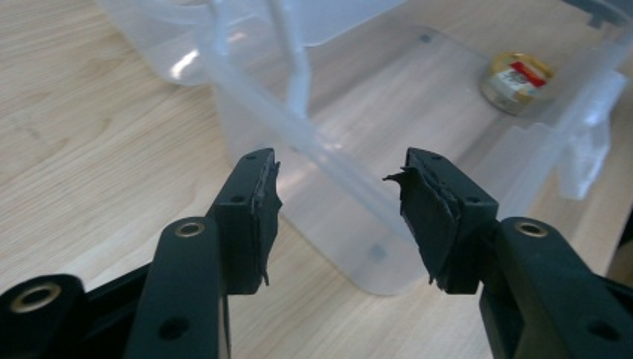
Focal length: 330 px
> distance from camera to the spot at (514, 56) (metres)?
~0.336 m
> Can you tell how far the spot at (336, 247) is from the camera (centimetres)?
~22.4 cm
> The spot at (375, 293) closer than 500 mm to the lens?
yep
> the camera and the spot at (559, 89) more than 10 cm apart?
yep
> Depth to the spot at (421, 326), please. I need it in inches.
~8.0 in
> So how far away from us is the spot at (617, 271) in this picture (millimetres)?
~284 mm
